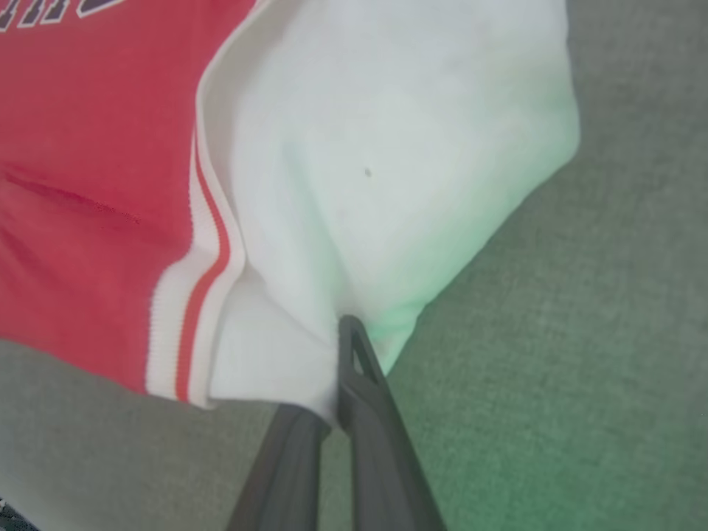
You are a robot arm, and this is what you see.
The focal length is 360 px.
- pixel (x=587, y=36) camera distance: 5 in
- depth of pixel (x=704, y=45): 5 in
- depth order pixel (x=639, y=399) vs pixel (x=57, y=19) - farther: pixel (x=57, y=19)
- camera-to-pixel (x=521, y=465) distance: 5 in
- pixel (x=693, y=252) z distance from camera: 5 in
- distance camera to pixel (x=625, y=203): 5 in
